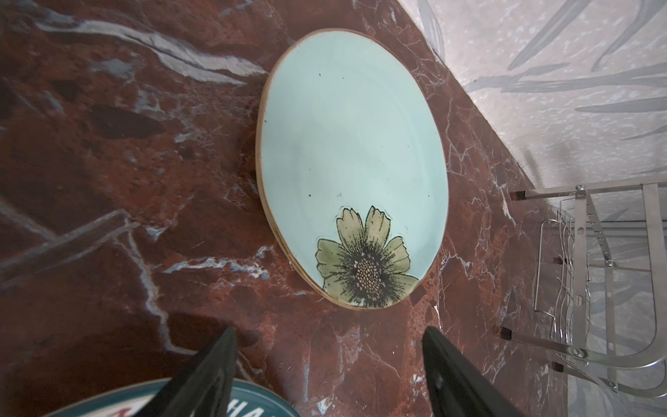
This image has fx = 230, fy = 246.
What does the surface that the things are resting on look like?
Dark reddish-brown marble with pale veins
Figure out if the end effector must move up or down in its own image frame to point at the pale green flower plate @ (354,152). Tell me briefly.
Needs to go up.
The gripper needs to line up with the pale green flower plate @ (354,152); what side-to-side move does that take (m)? Tell me briefly.
My estimate is 0.020 m right.
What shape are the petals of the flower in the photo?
The petals are long and rounded, with notched tips, and spread out from the flower's centre.
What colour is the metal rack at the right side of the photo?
Silver
